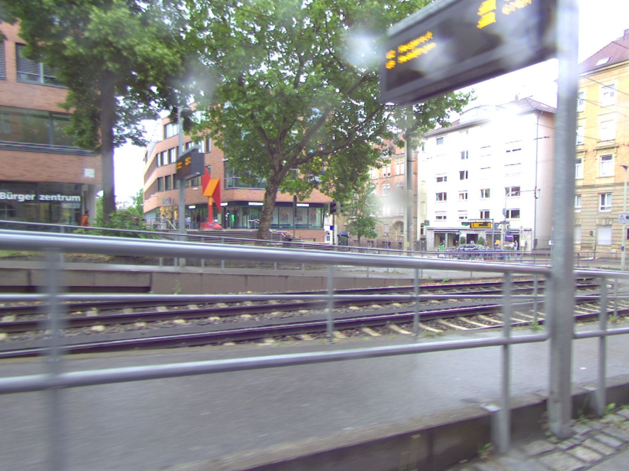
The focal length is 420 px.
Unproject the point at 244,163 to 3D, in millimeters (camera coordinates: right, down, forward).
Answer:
(-3530, -3477, 21548)

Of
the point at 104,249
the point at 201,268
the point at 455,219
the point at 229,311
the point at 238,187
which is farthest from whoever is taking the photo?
the point at 455,219

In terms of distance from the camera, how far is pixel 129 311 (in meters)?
7.42

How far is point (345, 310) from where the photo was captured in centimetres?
861

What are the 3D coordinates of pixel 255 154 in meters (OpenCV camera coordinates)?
(-3.38, -4.42, 24.23)

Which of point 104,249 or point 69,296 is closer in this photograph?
point 69,296

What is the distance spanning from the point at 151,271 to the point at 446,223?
5878 cm

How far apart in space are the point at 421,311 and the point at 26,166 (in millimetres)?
23228

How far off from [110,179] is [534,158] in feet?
168

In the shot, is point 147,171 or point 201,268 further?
point 147,171

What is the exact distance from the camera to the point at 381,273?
13706 mm

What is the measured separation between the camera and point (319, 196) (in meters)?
48.0

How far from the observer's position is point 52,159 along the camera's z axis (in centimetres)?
2352

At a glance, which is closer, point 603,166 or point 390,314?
point 390,314

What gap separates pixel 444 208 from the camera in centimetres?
6410

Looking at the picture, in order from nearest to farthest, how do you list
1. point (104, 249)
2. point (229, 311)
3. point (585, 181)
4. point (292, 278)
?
point (229, 311) → point (292, 278) → point (104, 249) → point (585, 181)

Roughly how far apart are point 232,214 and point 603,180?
39787 mm

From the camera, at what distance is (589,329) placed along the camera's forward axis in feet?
18.7

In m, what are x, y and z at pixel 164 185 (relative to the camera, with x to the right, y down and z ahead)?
(-19.98, -6.34, 56.65)

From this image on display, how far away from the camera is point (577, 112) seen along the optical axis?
2.72 m

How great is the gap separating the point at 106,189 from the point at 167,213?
4585 centimetres

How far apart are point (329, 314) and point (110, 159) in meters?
11.9

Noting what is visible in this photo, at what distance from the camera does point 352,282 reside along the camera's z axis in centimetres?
1308
